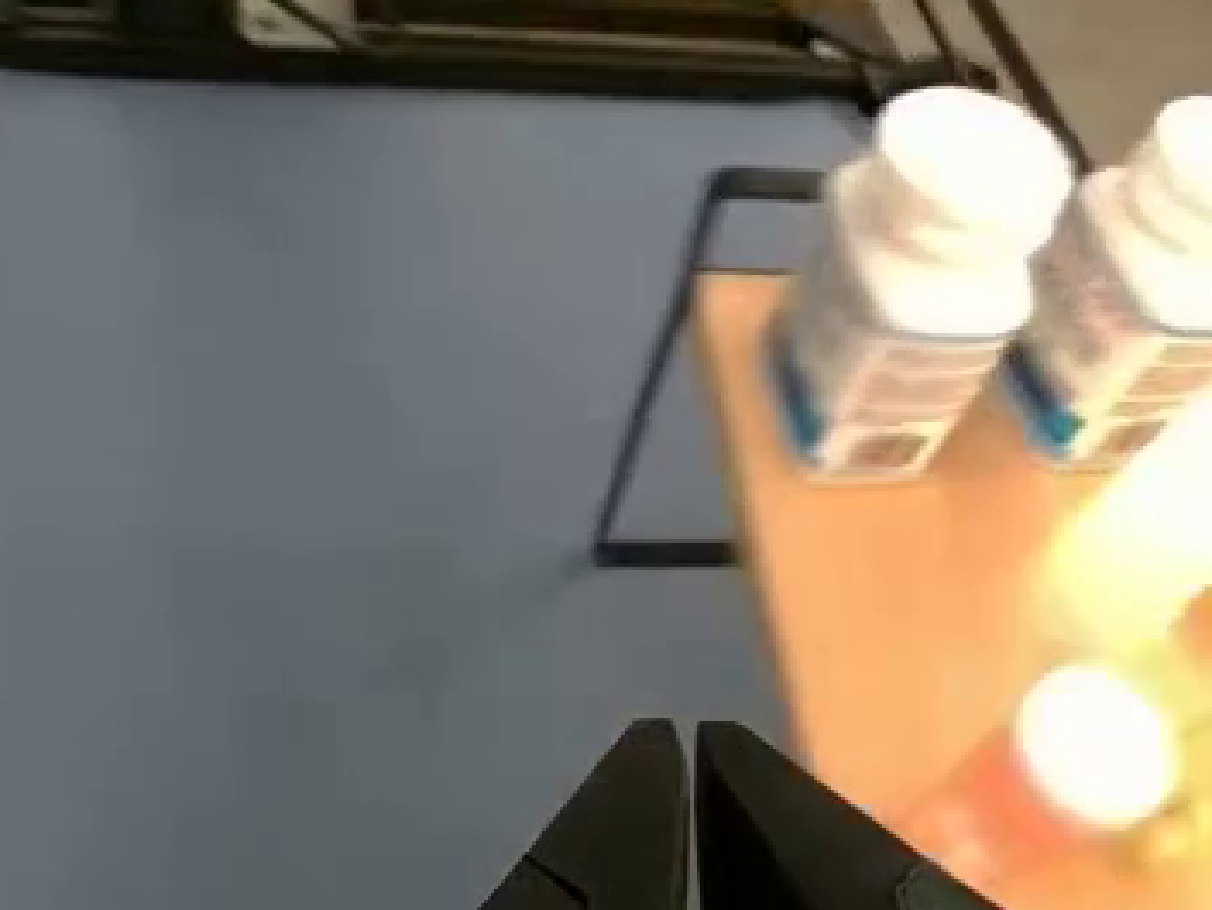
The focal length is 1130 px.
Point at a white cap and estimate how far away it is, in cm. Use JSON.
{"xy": [1096, 740], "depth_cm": 17.8}
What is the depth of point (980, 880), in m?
0.224
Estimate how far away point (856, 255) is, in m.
0.239
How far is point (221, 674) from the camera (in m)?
0.384
